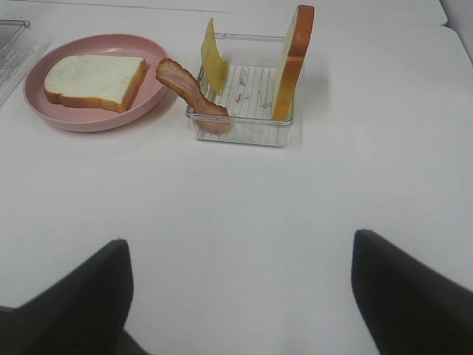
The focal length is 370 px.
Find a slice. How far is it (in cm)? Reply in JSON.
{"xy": [91, 80], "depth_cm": 52.5}
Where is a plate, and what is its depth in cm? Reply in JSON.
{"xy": [77, 120], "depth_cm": 50.8}
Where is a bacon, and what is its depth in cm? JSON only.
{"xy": [171, 74], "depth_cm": 44.7}
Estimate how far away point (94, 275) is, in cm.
9.2
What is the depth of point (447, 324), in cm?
7.2
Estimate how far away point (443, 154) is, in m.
0.47
